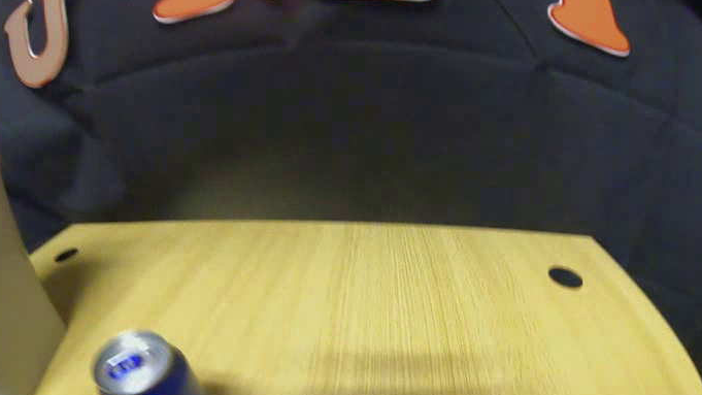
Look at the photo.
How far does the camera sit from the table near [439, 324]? 30.2 centimetres
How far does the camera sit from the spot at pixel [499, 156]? 42.7 centimetres
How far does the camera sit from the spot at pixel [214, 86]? 40.2 centimetres
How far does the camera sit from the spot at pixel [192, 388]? 13.8 centimetres
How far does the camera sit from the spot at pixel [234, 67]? 38.8 centimetres
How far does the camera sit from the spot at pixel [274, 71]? 39.1 centimetres
